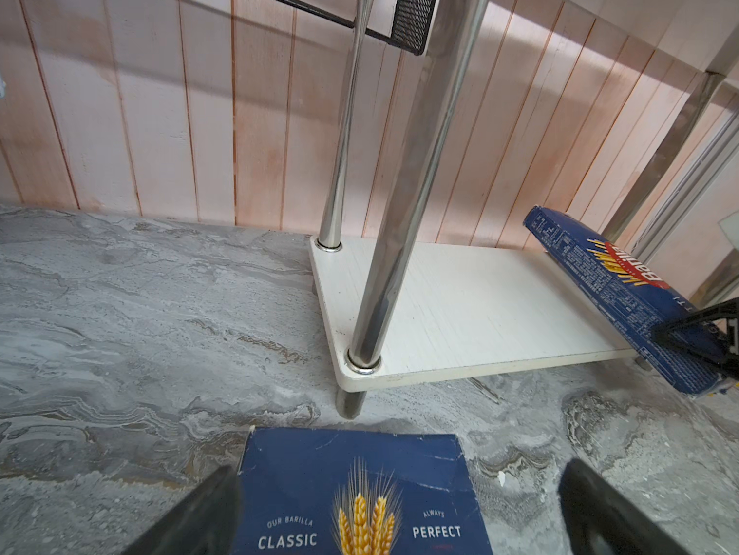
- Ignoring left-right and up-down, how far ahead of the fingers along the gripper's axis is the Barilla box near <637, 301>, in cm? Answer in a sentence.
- In the gripper's forward direction, the gap from the tips to the Barilla box near <637, 301> measures 23.6 cm.
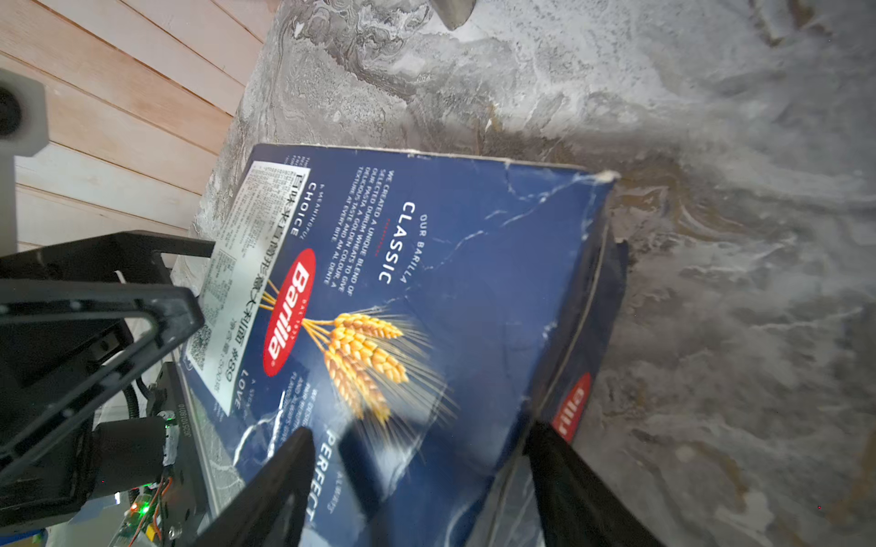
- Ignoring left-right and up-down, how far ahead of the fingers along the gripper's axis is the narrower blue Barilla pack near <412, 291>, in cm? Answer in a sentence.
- In the gripper's forward direction, the gap from the tips to the narrower blue Barilla pack near <412, 291> measures 2.2 cm.
